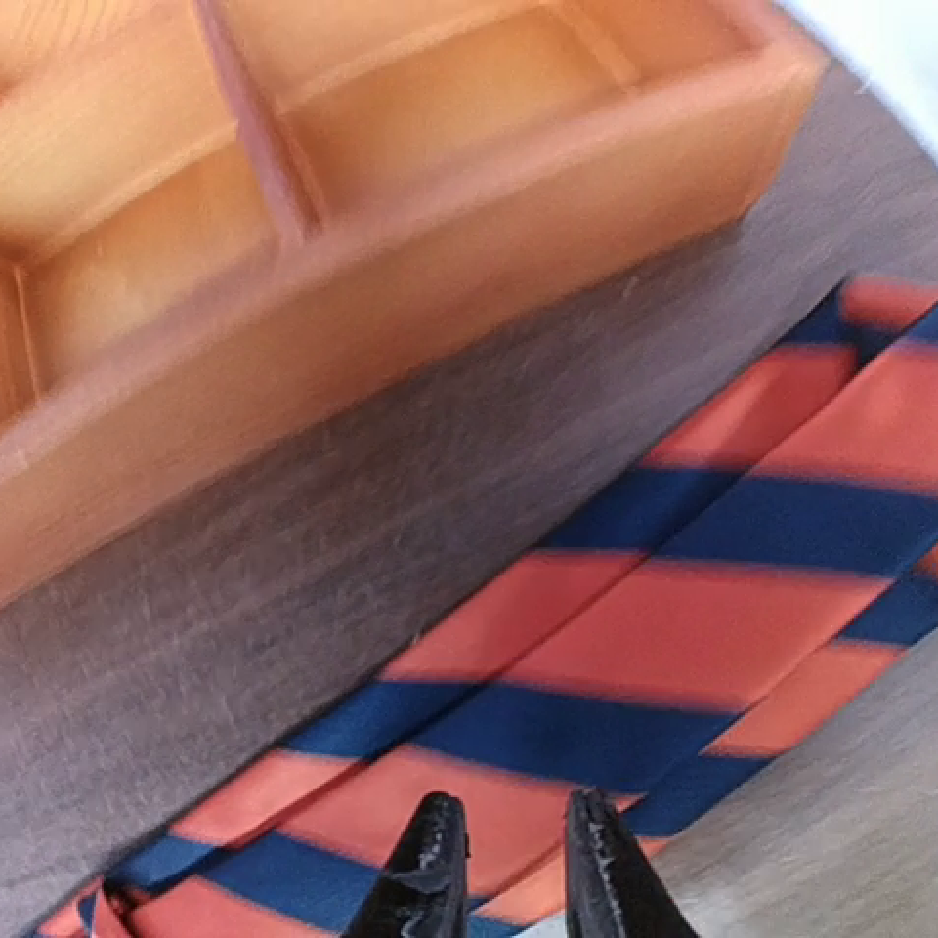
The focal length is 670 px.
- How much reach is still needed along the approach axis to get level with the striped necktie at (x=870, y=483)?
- 4.1 centimeters
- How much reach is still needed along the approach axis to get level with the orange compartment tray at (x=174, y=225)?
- 9.3 centimeters
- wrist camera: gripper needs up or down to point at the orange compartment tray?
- up
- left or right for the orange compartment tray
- left
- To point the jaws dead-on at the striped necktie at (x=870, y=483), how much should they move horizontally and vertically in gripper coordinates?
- right 6.9 centimeters, then up 3.8 centimeters
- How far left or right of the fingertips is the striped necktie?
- right 6.9 centimeters
